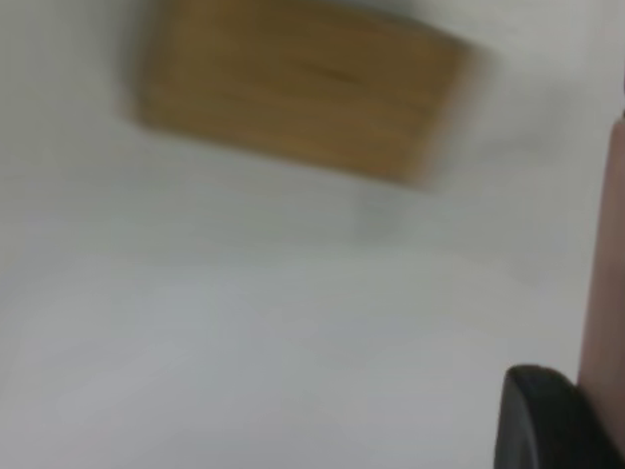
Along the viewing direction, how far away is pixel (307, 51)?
15.3 cm.
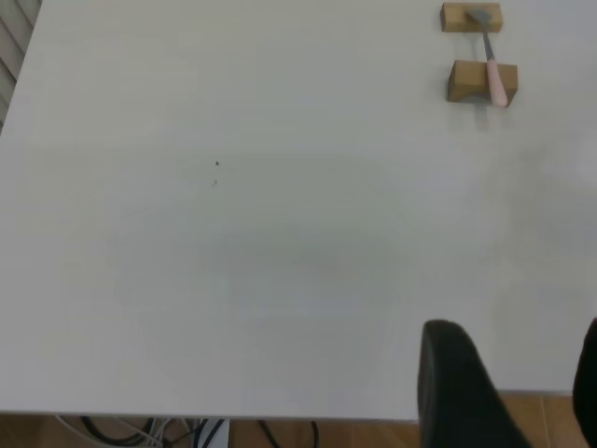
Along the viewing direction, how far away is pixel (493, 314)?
47.4 cm.
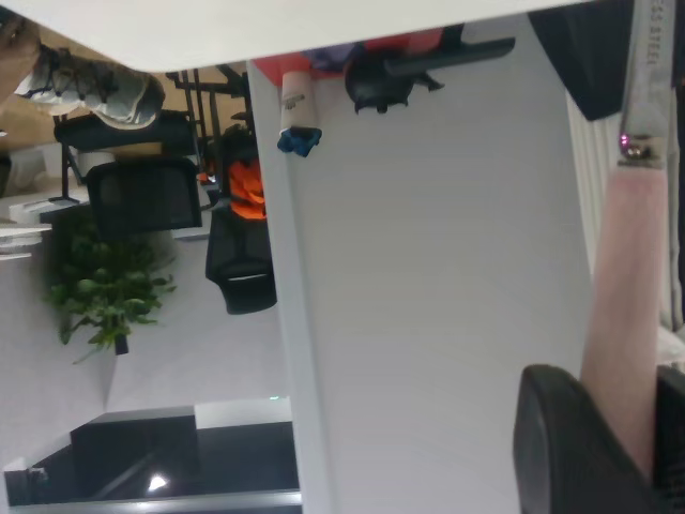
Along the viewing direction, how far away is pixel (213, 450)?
413.7 cm.
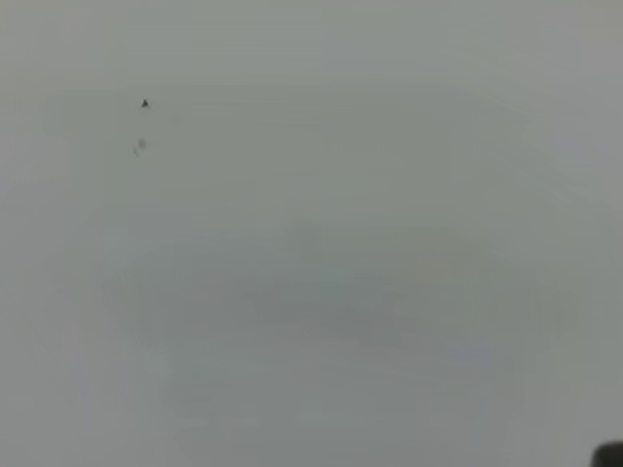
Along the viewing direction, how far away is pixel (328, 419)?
47.8 cm.
